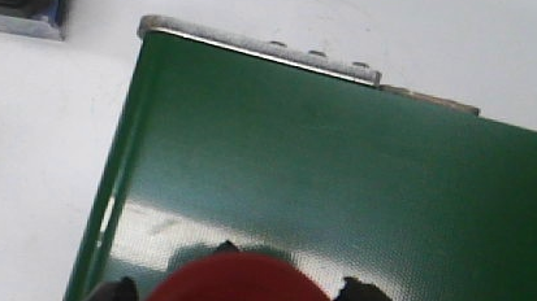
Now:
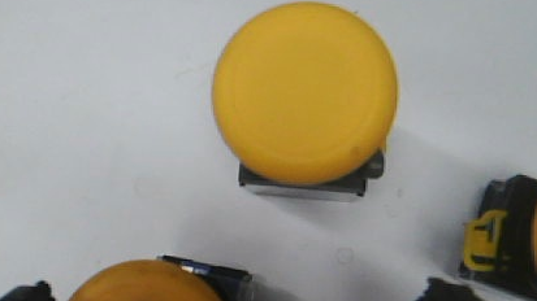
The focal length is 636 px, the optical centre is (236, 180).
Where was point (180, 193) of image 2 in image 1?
out of view
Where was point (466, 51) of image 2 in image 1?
out of view
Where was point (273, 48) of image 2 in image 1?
out of view
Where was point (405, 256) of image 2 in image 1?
out of view
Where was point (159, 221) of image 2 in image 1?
out of view
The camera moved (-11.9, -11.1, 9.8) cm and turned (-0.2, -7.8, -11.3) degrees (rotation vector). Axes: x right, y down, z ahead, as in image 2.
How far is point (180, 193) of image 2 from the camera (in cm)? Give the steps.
In image 1: out of view, so can't triangulate
Depth by eye: about 20.8 cm
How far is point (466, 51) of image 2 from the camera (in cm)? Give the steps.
In image 1: out of view, so can't triangulate
Depth by eye: about 20.4 cm
